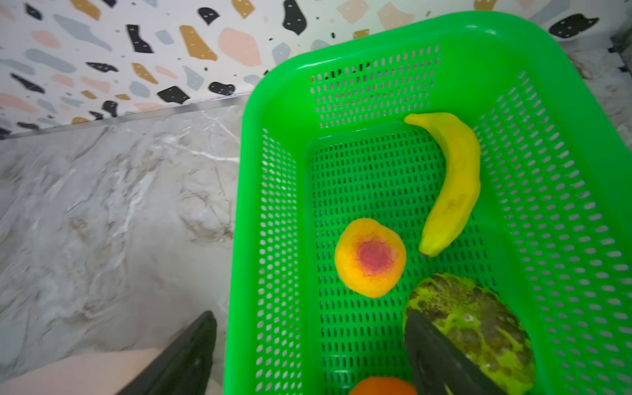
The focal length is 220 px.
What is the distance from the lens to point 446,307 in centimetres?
15.1

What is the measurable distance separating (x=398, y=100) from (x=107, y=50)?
0.429 m

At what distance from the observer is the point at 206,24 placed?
29.6 centimetres

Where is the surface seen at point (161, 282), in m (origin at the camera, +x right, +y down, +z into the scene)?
(-0.197, 0.107, 0.290)

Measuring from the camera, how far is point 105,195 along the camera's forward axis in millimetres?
368

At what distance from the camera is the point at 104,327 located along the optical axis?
0.943ft

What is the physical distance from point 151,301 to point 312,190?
24.7 centimetres

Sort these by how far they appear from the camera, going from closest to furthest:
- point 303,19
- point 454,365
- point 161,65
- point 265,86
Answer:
point 454,365 < point 265,86 < point 303,19 < point 161,65

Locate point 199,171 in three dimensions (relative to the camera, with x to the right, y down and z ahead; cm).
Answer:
(-17.1, -3.4, 33.7)

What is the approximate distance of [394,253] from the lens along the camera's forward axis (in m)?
0.179

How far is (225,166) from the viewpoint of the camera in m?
0.329

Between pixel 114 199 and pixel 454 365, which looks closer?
pixel 454 365

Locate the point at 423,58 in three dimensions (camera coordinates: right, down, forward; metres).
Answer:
(0.112, -0.127, 0.219)

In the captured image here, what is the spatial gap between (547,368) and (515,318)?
0.273 feet

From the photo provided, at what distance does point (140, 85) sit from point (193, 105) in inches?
3.73

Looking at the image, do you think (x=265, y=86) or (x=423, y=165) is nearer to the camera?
(x=265, y=86)

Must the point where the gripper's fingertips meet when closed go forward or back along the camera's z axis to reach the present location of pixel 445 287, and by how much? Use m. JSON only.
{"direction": "forward", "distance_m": 0.064}

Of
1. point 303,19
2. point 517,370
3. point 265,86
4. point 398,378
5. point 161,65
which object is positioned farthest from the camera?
point 161,65

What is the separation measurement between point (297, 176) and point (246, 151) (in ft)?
0.264

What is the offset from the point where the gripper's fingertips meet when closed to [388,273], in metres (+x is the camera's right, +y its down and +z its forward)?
(0.063, 0.008, 0.082)

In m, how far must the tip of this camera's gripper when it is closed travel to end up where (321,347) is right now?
0.152

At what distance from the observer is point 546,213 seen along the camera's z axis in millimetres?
171

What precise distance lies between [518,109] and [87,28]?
52.3 centimetres

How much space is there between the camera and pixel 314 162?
0.288 meters

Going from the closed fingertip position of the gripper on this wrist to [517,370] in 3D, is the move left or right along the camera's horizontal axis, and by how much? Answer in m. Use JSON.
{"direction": "right", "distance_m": 0.122}

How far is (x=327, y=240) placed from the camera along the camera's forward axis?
0.818 ft

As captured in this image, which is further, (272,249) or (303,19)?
(303,19)
